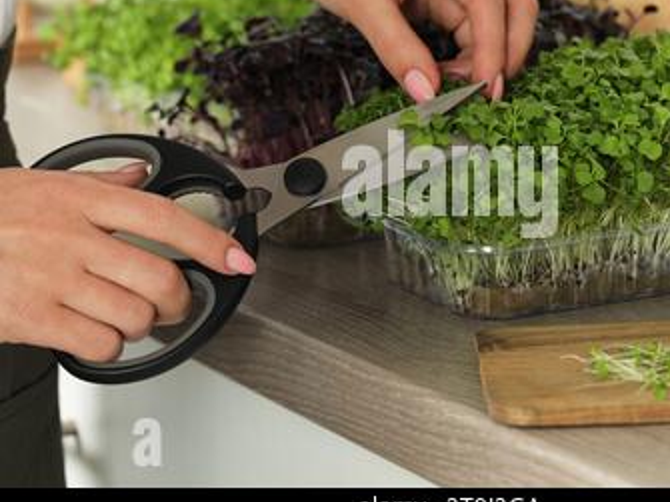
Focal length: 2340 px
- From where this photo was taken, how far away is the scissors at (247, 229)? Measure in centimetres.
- 90.9 centimetres
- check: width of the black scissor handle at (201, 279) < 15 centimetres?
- yes
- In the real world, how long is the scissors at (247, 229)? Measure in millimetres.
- 197 millimetres
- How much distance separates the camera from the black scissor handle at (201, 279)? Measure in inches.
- 35.0 inches
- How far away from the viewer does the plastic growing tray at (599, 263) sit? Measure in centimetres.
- 98.3 centimetres
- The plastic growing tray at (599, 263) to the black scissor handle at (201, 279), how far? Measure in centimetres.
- 18.3 centimetres
